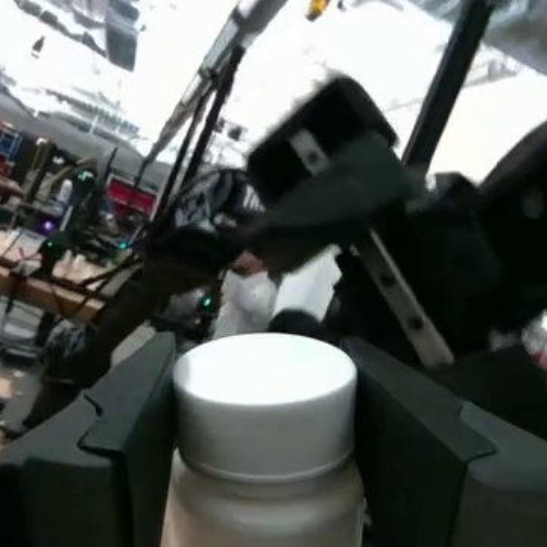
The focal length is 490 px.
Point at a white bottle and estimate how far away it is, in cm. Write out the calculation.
Position in the image: (266, 486)
Edges: (178, 440), (351, 440)
Apparent size = 351 - 178 = 173 px
Actual size ≈ 3.1 cm
Depth = focal length * actual size / apparent size = 490 * 3.1 / 173 = 8.8 cm
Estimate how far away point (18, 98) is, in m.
5.233
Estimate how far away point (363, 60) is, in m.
3.624
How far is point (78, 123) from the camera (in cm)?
535.5
